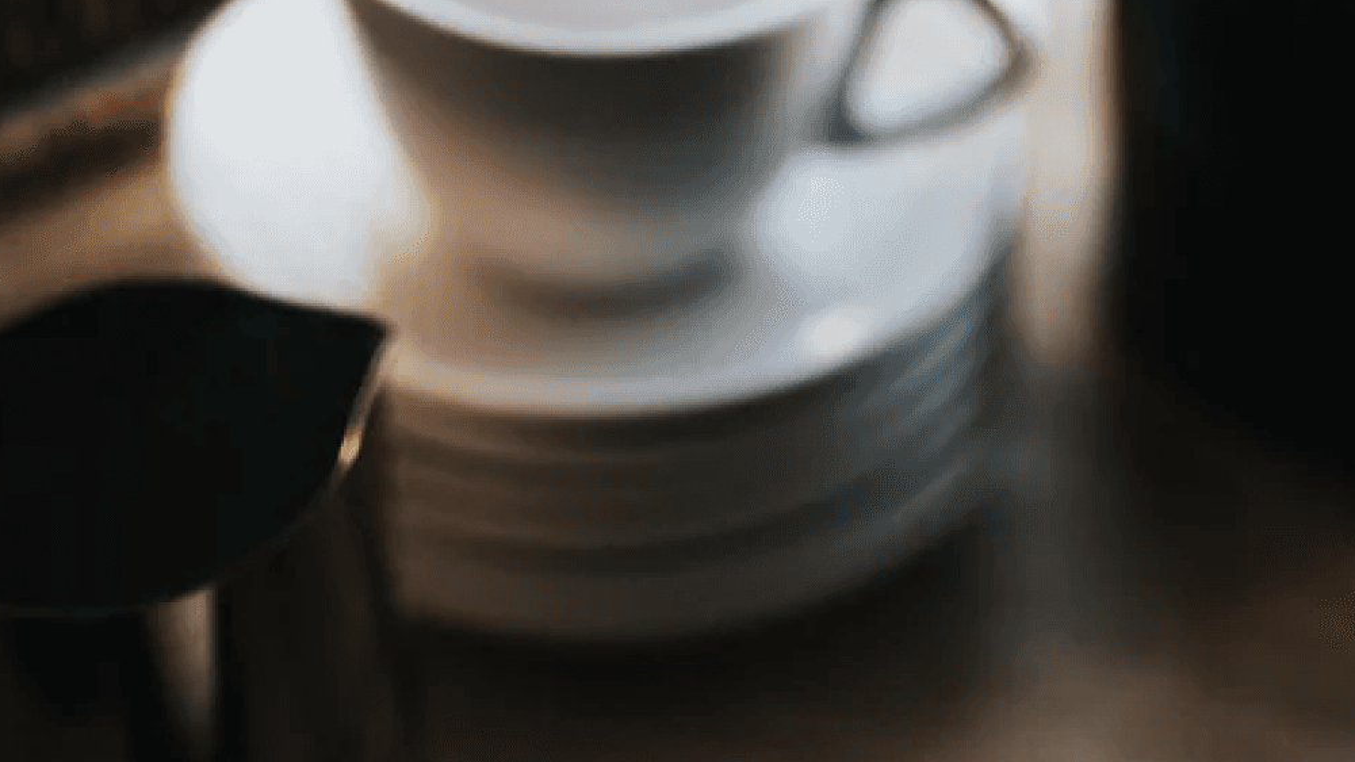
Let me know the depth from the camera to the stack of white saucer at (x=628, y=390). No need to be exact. 71 centimetres
